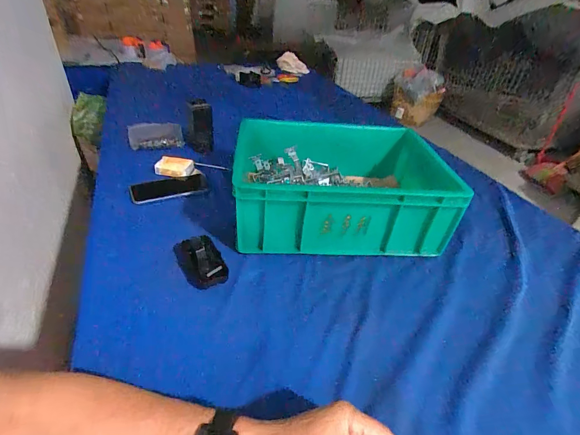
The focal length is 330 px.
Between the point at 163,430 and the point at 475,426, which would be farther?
the point at 475,426

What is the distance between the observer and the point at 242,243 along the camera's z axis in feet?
1.914

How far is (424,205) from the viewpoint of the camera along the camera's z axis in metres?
0.555

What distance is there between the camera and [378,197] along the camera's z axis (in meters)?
0.539

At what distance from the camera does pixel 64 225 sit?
1.162 m

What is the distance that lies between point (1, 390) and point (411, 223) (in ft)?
1.873

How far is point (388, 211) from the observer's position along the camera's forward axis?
1.857 feet

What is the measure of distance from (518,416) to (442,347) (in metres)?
0.115

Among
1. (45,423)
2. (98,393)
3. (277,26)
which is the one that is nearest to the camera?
(45,423)

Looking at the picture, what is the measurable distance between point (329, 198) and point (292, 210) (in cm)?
6.4

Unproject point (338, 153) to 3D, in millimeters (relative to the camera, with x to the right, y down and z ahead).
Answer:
(121, -158, 809)

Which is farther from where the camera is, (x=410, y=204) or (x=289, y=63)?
(x=289, y=63)

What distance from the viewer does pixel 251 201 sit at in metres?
0.526

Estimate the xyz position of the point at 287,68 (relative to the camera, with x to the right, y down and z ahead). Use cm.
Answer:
(-1.1, -77.4, 169.6)

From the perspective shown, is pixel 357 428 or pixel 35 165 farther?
pixel 35 165

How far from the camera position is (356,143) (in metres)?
0.787

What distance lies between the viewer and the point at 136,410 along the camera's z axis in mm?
312

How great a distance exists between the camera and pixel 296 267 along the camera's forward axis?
0.592 m

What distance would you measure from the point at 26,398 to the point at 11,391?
14 mm

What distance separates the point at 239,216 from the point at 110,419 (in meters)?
0.324

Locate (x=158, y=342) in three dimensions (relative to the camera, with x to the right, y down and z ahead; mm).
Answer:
(-268, 254, 663)

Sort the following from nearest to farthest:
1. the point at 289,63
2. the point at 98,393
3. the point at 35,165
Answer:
1. the point at 98,393
2. the point at 35,165
3. the point at 289,63

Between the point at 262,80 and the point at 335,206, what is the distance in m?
1.197
